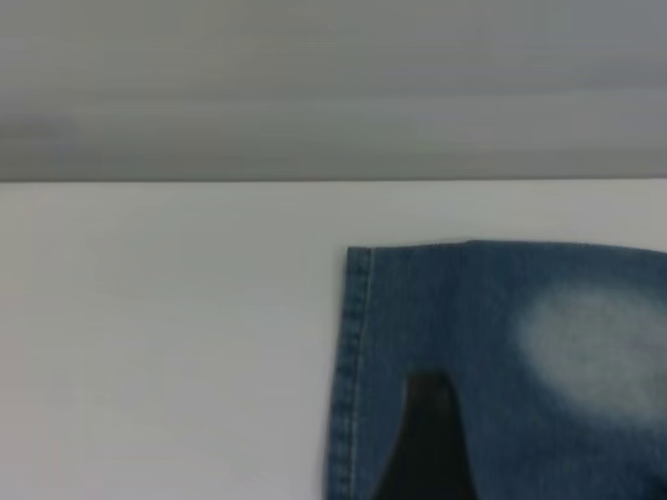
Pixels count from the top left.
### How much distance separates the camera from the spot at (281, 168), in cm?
Seen from the camera, the spot at (281, 168) lies at a depth of 63.0 cm.

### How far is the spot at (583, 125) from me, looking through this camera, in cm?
Looking through the camera, the spot at (583, 125) is about 60.1 cm away.

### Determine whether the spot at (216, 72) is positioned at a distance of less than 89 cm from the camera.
Yep

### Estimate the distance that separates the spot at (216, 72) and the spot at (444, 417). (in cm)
The spot at (444, 417) lies at a distance from the spot at (216, 72) of about 45.4 cm.

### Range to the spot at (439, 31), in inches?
Relative to the camera, the spot at (439, 31) sits at a depth of 19.7 in.

